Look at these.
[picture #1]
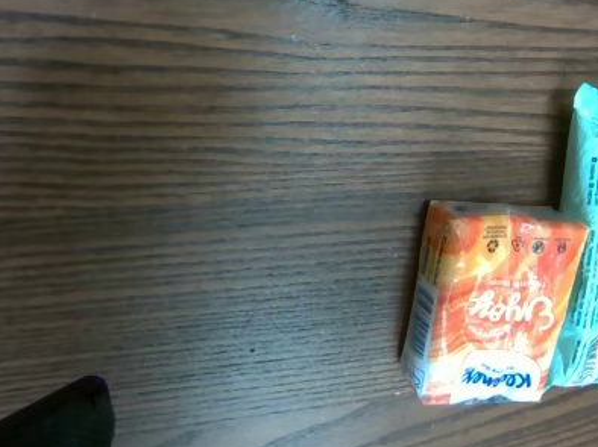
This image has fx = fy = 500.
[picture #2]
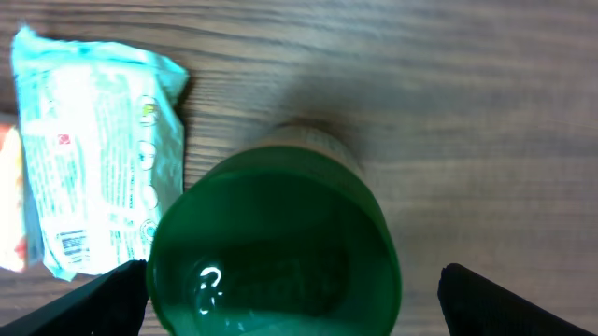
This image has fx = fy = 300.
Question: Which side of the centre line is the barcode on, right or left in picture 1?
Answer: Right.

